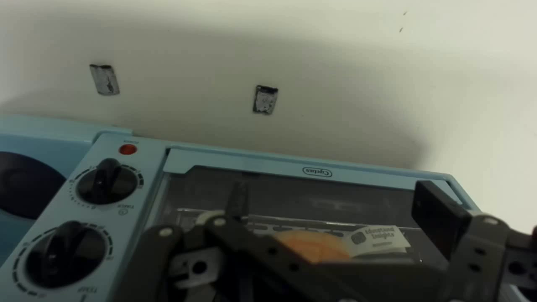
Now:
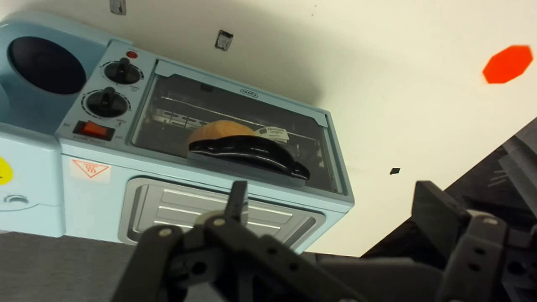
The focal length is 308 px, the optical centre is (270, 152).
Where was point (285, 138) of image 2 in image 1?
[402, 245]
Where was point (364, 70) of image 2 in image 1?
[494, 98]
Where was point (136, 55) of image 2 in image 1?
[134, 149]
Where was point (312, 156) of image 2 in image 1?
hidden
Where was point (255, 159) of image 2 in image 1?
out of view
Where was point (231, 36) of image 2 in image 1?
[275, 91]
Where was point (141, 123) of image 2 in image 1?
hidden
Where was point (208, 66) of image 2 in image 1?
[247, 141]
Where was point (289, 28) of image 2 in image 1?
[363, 59]
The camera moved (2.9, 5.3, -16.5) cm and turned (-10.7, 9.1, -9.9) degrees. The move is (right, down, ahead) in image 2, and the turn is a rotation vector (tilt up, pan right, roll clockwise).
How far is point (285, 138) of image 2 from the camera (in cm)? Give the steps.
Match in image 1: (402, 245)
Lens distortion: small
Corrected for the turn = (402, 245) rotated by (10.7, -9.1, 9.9) degrees = (332, 197)
Parallax in y = 197 - 138 = 59 px
Pixels from centre = 197 - 152 = 45 px
Depth = (focal length * move down - pixels from centre * move ahead) / parallax = (308 * 5.3 - 45 * (-16.5)) / 59 = (1632.4 - (-742.5)) / 59 = 2374.9 / 59 = 40.3 cm
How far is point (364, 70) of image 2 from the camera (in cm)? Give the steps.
Match in image 1: (494, 98)
Lens distortion: small
Corrected for the turn = (494, 98) rotated by (10.7, -9.1, 9.9) degrees = (443, 79)
Parallax in x = 443 - 364 = 79 px
Pixels from centre = 443 - 270 = 173 px
Depth = (focal length * move right - pixels from centre * move ahead) / parallax = (308 * 2.9 - 173 * (-16.5)) / 79 = (893.2 - (-2854.5)) / 79 = 3747.7 / 79 = 47.4 cm
